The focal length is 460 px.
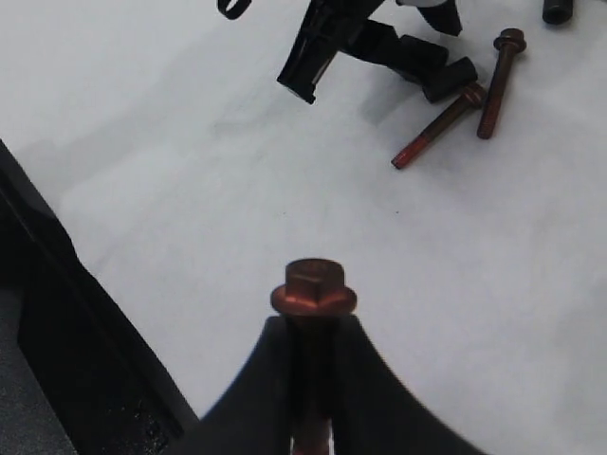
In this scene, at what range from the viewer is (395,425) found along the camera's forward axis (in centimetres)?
7.1

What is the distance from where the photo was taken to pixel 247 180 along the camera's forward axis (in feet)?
1.171

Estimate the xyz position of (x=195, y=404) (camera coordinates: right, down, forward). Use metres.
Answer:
(-0.077, 0.134, 0.318)

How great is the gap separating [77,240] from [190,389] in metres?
0.168

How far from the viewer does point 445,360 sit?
27.4 centimetres

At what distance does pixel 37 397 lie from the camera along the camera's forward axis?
0.354 meters

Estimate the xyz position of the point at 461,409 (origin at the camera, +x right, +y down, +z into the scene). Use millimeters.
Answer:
(86, 114, 264)

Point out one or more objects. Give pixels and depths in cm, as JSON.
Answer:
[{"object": "upright bolt", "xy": [314, 289], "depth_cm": 10.0}]

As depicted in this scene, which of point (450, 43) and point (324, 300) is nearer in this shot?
point (324, 300)

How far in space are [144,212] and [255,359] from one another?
31.5 centimetres

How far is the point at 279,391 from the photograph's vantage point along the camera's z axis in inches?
3.19

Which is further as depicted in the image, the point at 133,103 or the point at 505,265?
the point at 133,103

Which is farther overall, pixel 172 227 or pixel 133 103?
pixel 133 103

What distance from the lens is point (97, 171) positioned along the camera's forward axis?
0.413 meters

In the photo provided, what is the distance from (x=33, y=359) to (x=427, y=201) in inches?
12.73

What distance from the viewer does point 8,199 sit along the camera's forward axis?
0.431m

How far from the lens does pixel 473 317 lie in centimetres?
27.6

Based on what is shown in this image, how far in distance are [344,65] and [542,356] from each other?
23.8 cm
